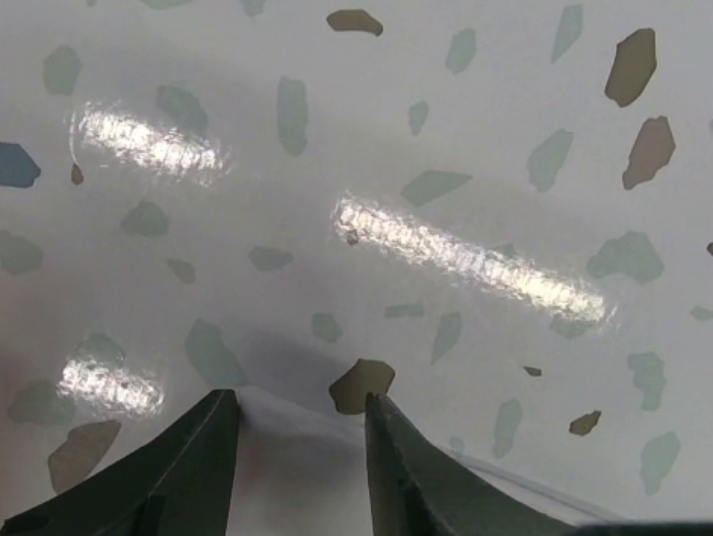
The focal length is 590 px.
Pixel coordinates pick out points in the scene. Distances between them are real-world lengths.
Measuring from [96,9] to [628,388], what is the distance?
0.176m

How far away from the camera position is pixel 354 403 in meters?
0.163

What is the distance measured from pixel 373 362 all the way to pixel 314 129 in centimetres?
6.4

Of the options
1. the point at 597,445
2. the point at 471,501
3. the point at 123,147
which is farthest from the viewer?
the point at 597,445

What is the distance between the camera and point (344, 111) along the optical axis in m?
0.155

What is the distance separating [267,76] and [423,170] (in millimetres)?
47

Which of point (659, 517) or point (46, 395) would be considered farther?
point (659, 517)

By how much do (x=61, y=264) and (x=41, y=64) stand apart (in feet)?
0.162

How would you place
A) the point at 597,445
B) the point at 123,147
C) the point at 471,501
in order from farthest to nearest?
1. the point at 597,445
2. the point at 123,147
3. the point at 471,501

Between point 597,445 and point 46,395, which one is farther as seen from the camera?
point 597,445

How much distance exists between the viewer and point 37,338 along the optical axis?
15.1cm

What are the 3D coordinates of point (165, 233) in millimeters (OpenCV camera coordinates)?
(-50, -9, 152)

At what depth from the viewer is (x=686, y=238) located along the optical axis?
169 mm

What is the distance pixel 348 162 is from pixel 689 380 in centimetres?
11.8

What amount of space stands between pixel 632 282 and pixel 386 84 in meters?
0.088

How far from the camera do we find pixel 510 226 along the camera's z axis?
0.535 feet

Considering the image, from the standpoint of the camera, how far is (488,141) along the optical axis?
160 mm

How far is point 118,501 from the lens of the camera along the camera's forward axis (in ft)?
0.250

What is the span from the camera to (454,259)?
0.162 metres

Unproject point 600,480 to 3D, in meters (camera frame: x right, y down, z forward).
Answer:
(0.073, 0.063, 0.174)

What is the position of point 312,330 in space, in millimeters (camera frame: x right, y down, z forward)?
(-12, 17, 159)

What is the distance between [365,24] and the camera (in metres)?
0.153

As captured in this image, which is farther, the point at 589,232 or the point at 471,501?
the point at 589,232
